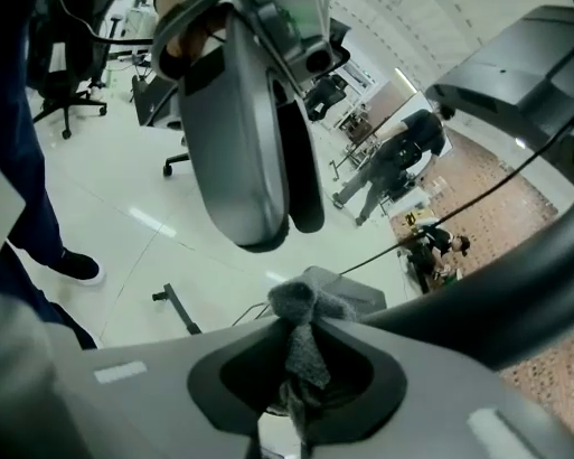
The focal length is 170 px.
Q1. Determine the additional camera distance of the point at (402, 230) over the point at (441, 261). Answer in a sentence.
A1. The depth of the point at (402, 230) minus the depth of the point at (441, 261) comes out to 0.75 metres.

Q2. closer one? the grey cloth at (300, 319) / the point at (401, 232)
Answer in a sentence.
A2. Checking the grey cloth at (300, 319) against the point at (401, 232), the one with less depth is the grey cloth at (300, 319).

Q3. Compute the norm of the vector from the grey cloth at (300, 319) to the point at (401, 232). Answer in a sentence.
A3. The straight-line distance between the grey cloth at (300, 319) and the point at (401, 232) is 3.38 metres.

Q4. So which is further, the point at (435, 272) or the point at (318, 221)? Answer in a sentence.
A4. In terms of distance to the camera, between the point at (435, 272) and the point at (318, 221) the larger belongs to the point at (435, 272).

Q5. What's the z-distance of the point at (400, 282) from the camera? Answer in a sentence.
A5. The estimated depth of the point at (400, 282) from the camera is 1.96 metres.

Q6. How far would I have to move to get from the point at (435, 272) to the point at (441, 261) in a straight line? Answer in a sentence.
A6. In the real scene, the point at (435, 272) and the point at (441, 261) are separated by 0.20 metres, point to point.

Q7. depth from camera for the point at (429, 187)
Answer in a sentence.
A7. The point at (429, 187) is at a depth of 2.67 metres.

